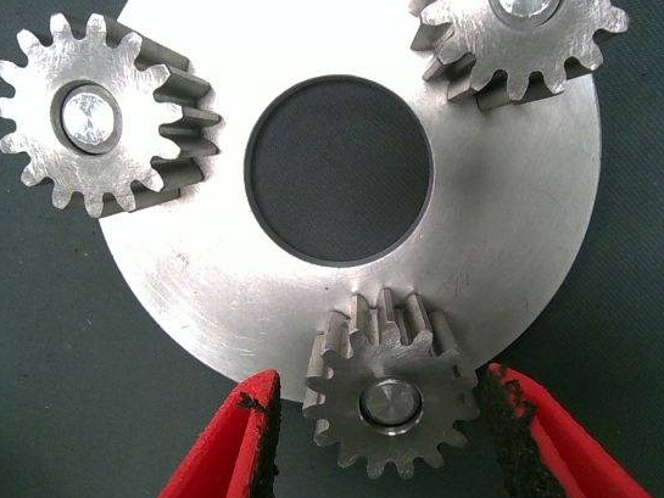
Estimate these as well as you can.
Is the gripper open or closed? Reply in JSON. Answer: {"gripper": "open"}
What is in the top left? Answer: It is a metal gear mounted on a pin.
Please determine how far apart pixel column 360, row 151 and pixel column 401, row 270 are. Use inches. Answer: It's about 1.4 inches.
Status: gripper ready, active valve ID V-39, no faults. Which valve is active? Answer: Valve V-39
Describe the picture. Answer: Red gripper fingers are on either side of one of three metal gears mounted on a round silver plate with a hole in the middle, on a dark surface.
